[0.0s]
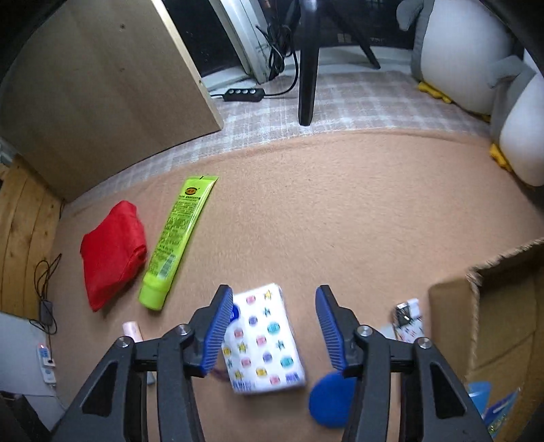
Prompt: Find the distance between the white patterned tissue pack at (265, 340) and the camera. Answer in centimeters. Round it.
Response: 13 cm.

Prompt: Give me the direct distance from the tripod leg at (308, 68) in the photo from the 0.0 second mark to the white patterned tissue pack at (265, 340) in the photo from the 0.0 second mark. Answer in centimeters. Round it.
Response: 26 cm.

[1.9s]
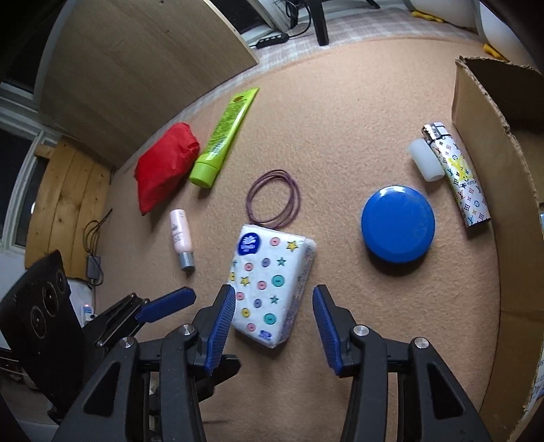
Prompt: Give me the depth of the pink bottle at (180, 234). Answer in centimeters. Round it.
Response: 22 cm.

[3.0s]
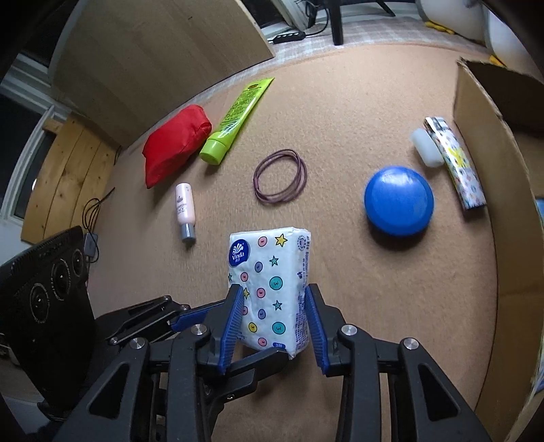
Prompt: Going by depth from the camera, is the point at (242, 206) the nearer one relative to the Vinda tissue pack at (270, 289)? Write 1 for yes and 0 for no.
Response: 0

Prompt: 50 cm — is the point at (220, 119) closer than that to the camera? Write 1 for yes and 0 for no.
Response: 1

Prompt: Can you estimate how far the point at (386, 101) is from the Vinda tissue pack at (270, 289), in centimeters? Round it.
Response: 20 cm.

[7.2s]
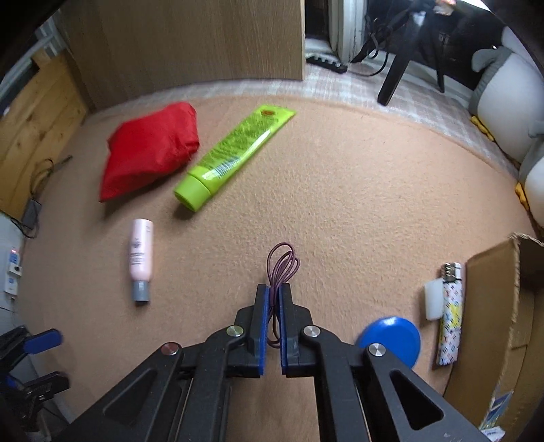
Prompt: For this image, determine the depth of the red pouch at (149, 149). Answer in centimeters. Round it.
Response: 17 cm.

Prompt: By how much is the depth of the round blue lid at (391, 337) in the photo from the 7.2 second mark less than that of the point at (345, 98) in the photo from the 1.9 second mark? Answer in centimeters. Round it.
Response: 5 cm.

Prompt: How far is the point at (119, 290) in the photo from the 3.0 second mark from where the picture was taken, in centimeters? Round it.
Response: 30 cm.

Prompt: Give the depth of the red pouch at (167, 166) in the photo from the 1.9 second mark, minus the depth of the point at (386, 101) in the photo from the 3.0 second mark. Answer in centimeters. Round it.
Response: 9 cm.

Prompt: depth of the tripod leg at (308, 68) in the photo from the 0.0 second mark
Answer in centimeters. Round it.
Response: 17 cm.

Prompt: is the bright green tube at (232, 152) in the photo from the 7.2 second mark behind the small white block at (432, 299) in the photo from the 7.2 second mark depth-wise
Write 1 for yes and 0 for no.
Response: 1

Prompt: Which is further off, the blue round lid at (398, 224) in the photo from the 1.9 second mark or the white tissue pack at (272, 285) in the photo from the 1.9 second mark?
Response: The white tissue pack.

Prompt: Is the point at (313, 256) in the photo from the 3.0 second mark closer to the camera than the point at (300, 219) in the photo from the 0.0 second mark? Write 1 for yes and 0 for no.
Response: 1

